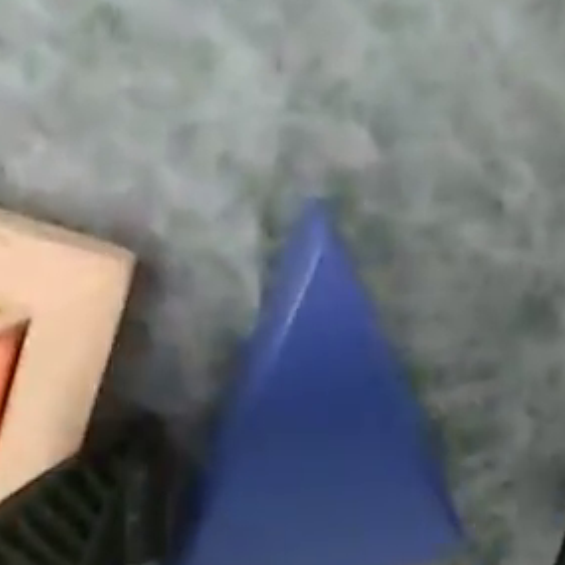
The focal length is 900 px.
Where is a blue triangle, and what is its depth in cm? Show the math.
Position in the image: (317, 498)
Edges: (216, 436), (460, 533)
Span in pixels = √((460 − 216)² + (533 − 436)²) = 263 px
Physical span ≈ 3.6 cm
Distance from the camera = focal length × physical span / span in pixels = 900 × 3.6 / 263 = 12.3 cm
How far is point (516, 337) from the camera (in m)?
0.120
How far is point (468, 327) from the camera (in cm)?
12.0
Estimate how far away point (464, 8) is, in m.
0.109
